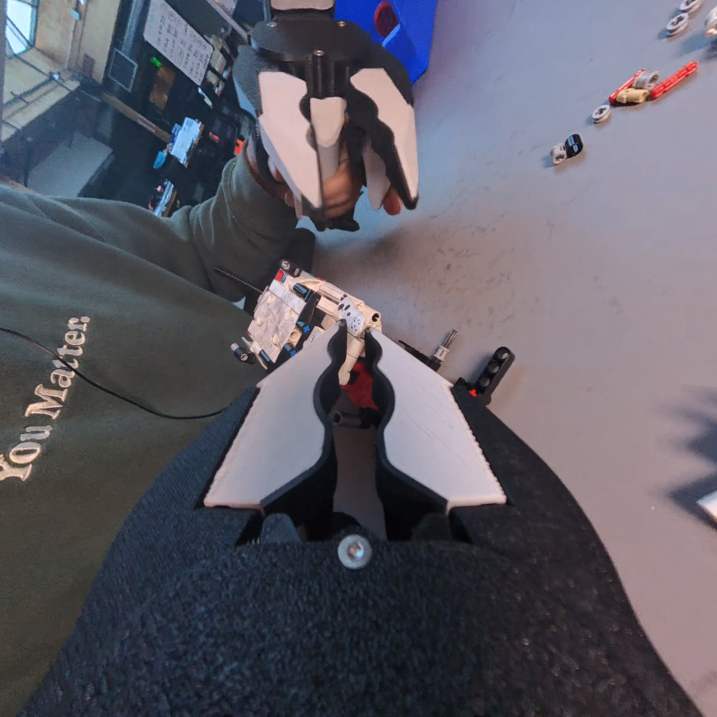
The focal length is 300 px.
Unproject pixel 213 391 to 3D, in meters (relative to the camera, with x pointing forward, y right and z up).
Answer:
(0.300, -0.144, -0.033)

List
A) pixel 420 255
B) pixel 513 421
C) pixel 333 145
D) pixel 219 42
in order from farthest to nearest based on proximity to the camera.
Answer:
1. pixel 219 42
2. pixel 420 255
3. pixel 333 145
4. pixel 513 421

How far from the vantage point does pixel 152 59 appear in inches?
179.62

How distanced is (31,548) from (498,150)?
1.274 feet

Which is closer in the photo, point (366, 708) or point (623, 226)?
point (366, 708)

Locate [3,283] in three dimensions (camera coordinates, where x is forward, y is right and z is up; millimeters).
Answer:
(235, -277, 58)

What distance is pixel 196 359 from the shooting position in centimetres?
30.7

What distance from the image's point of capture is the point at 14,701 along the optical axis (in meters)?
0.16

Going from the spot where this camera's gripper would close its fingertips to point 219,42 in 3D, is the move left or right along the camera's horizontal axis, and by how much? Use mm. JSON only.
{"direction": "left", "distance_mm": 2010}

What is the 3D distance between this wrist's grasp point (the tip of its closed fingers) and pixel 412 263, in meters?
0.12

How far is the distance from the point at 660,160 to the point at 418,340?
14.4 centimetres

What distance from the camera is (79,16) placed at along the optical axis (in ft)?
14.59

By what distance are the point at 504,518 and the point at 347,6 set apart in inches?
28.10

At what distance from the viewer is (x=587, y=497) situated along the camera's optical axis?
11.9 centimetres

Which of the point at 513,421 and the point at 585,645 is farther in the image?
the point at 513,421

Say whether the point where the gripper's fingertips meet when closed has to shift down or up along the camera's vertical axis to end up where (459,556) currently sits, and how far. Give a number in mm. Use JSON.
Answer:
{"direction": "down", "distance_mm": 48}

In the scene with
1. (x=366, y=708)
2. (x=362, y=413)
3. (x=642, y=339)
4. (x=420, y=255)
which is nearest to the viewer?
(x=366, y=708)

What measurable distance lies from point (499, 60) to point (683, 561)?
0.34 meters

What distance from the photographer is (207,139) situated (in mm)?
3862

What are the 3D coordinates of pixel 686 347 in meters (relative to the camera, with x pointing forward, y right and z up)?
(0.112, 0.122, 0.004)

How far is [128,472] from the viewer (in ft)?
0.72

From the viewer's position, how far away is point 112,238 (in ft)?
1.12

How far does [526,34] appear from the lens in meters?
0.23

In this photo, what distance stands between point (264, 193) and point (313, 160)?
0.18 metres

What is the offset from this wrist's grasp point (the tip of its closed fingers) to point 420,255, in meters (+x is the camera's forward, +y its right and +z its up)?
(0.085, 0.049, 0.067)

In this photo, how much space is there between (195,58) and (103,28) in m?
5.12

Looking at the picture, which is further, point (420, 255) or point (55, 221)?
point (55, 221)
